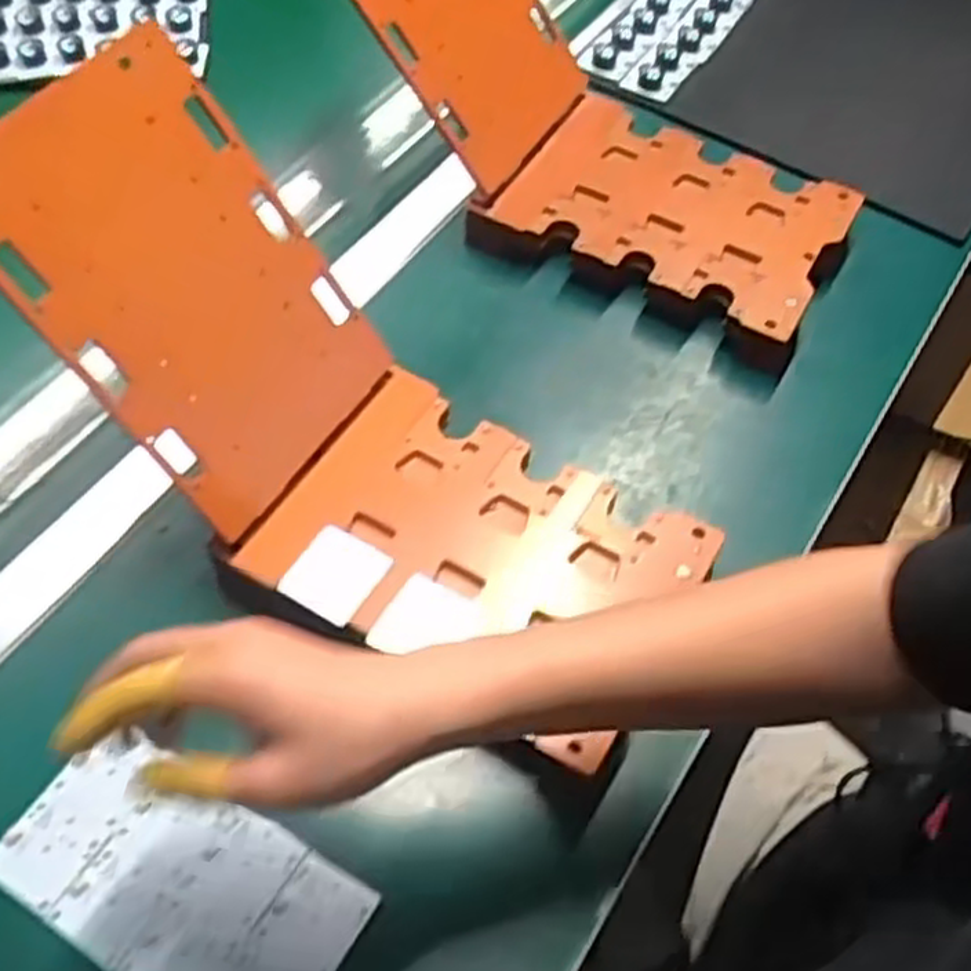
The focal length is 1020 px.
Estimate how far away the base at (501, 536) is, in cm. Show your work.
Edge pixels: (358, 405), (701, 580)
Actual size ≈ 22.6 cm
Size in the image = √((701 − 358)² + (580 − 405)²) = 385 px
Depth = focal length × actual size / size in the image = 1020 × 22.6 / 385 = 59.9 cm
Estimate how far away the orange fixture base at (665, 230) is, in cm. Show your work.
Edge pixels: (470, 205), (793, 342)
Actual size ≈ 26.3 cm
Size in the image = √((793 − 470)² + (342 − 205)²) = 351 px
Depth = focal length × actual size / size in the image = 1020 × 26.3 / 351 = 76.4 cm
